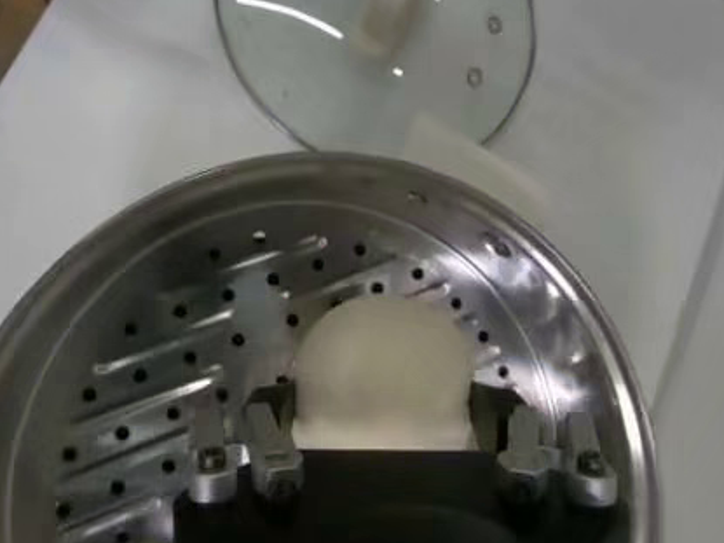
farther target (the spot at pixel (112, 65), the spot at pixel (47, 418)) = The spot at pixel (112, 65)
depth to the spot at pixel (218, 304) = 292 mm
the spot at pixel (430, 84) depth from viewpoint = 498 mm
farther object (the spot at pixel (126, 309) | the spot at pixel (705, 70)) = The spot at pixel (705, 70)
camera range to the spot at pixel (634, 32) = 563 mm
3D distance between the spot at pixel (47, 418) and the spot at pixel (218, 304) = 92 mm
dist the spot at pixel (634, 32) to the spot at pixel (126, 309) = 538 mm
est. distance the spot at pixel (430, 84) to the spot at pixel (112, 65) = 257 mm
